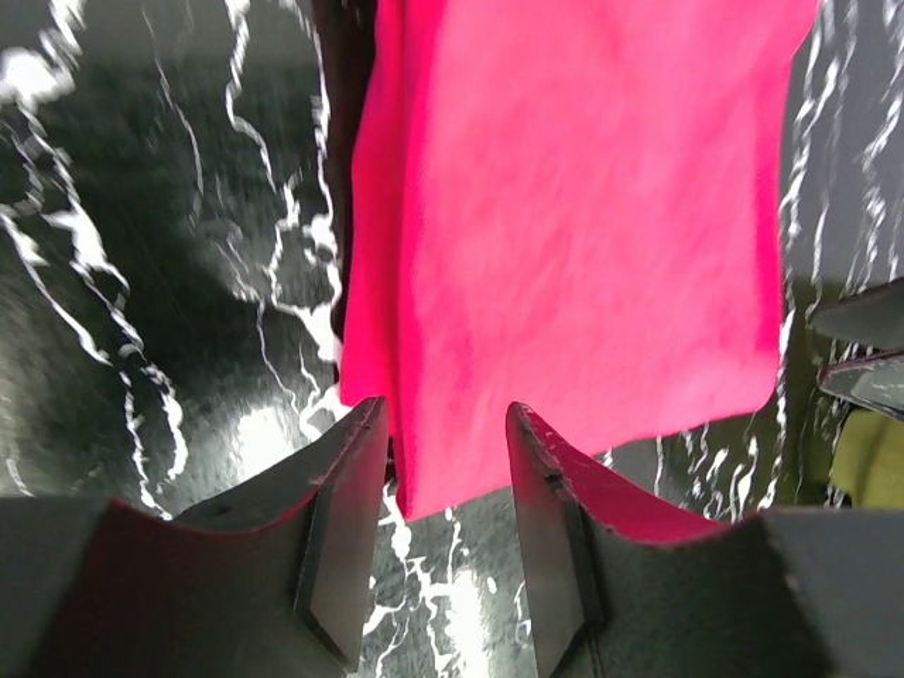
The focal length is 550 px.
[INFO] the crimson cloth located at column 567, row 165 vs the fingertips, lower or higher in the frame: higher
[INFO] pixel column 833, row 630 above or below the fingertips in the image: below
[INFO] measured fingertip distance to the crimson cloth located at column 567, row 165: 0.099 m
